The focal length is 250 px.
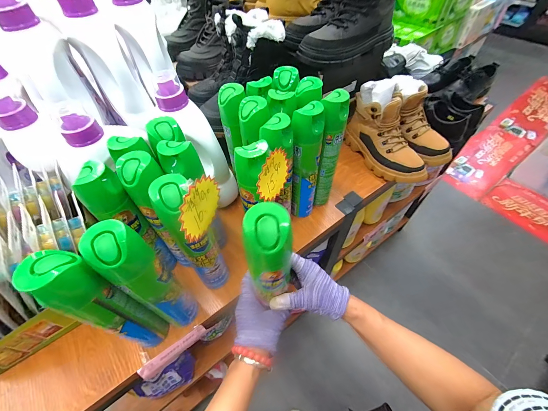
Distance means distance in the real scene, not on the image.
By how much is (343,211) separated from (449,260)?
120.0 cm

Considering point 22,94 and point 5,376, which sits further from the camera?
point 22,94

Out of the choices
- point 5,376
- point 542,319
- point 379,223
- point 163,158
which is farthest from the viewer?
point 542,319

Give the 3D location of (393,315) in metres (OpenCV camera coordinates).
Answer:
(0.643, 0.590, 1.343)

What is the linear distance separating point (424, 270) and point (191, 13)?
165.7cm

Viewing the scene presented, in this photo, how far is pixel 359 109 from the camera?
0.71 m

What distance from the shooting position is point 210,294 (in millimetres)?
523

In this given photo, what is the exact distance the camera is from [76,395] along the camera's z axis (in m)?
0.42

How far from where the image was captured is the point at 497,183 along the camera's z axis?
6.055 ft

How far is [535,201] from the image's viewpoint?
5.611 ft

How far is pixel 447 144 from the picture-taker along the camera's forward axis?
673 millimetres

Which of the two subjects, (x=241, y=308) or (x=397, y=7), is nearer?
(x=241, y=308)

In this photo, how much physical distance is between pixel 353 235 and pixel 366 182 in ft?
0.99

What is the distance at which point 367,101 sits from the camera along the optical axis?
676 mm

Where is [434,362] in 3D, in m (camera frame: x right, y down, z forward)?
(0.214, 0.208, 0.332)

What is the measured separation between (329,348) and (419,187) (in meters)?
0.85

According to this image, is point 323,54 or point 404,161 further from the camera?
point 404,161

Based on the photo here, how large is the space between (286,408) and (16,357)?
42.24 inches

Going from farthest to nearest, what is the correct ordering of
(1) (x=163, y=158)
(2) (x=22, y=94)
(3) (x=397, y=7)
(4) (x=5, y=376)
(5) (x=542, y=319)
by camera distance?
(3) (x=397, y=7)
(5) (x=542, y=319)
(2) (x=22, y=94)
(4) (x=5, y=376)
(1) (x=163, y=158)

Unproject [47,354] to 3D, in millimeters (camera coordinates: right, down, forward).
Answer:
(-422, 278, 465)

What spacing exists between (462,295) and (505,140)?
4.950ft

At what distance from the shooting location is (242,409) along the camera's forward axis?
0.32 metres

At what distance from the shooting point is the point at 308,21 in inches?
26.89
